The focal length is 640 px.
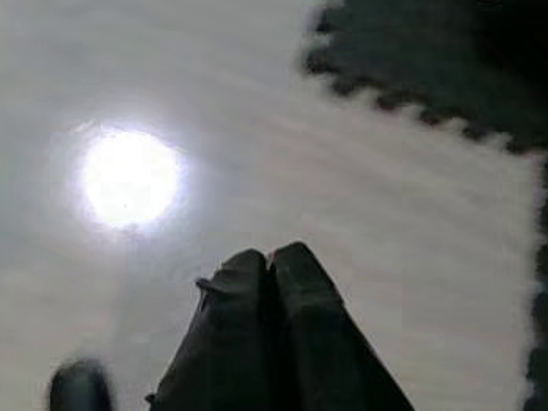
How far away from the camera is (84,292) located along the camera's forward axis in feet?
2.13

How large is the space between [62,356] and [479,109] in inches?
22.42

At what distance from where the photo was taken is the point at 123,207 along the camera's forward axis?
68.2 cm

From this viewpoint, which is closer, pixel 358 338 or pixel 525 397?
pixel 358 338

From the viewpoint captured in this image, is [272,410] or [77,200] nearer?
[272,410]

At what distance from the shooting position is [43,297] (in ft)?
2.10

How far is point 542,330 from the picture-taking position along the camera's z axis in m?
0.77

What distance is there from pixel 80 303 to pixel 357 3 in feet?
1.64

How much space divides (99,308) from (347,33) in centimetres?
44.8

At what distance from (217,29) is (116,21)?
0.407ft

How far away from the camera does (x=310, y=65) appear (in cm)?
78.9

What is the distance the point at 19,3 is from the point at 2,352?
1.401 ft

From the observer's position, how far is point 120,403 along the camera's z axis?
2.075 ft

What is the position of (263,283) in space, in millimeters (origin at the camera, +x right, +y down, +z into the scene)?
(-2, 11, 88)

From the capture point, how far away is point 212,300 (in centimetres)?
8.1

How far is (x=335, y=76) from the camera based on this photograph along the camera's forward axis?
2.602 ft

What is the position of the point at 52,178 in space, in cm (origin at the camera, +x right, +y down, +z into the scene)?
(-24.3, -3.0, 68.0)

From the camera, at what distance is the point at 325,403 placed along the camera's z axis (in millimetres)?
70

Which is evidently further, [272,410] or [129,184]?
[129,184]

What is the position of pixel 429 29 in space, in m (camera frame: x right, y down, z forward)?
(0.193, -0.222, 0.829)

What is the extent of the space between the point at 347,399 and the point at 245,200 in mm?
646
